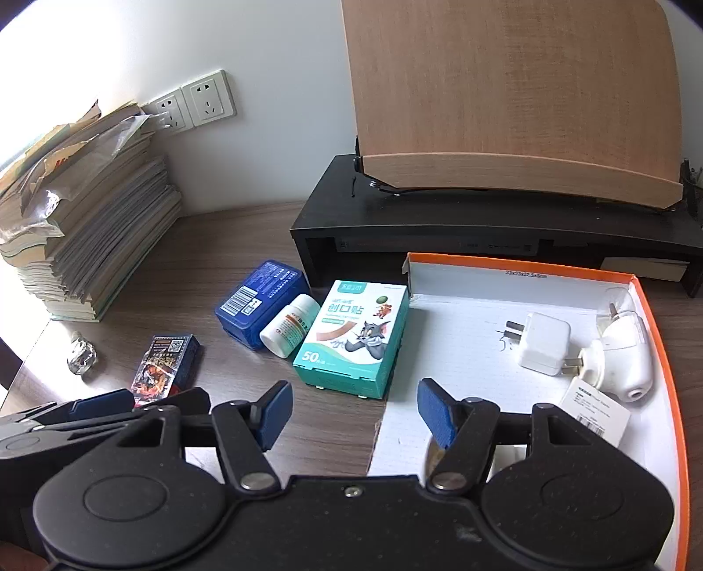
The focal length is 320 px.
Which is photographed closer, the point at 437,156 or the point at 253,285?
the point at 437,156

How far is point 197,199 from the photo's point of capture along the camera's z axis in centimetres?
55.7

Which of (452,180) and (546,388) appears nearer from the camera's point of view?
(546,388)

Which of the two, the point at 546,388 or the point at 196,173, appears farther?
the point at 196,173

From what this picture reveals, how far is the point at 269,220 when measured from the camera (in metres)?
0.49

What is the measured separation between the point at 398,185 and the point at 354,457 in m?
0.25

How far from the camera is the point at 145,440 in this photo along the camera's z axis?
72mm

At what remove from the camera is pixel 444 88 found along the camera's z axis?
25.5cm

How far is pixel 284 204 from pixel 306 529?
52.5 centimetres

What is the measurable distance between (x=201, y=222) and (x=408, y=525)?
0.60m

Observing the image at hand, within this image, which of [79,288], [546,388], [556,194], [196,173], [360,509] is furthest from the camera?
[196,173]

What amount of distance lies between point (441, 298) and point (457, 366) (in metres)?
0.08

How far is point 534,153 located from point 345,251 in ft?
0.80

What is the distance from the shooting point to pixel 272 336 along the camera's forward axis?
10.85 inches

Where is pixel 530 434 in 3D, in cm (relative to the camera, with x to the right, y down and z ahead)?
(5.0, 3.6, 7.8)

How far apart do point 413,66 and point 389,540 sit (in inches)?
13.54

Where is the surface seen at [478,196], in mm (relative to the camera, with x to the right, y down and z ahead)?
(124, -109, 294)

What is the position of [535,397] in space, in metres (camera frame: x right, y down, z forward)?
(0.142, 0.070, 0.220)

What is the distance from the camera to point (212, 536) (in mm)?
40

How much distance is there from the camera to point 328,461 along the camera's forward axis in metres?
0.22

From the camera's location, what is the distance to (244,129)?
1.455ft

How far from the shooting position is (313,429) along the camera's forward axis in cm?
24.2

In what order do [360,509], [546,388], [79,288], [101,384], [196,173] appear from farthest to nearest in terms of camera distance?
[196,173], [79,288], [101,384], [546,388], [360,509]
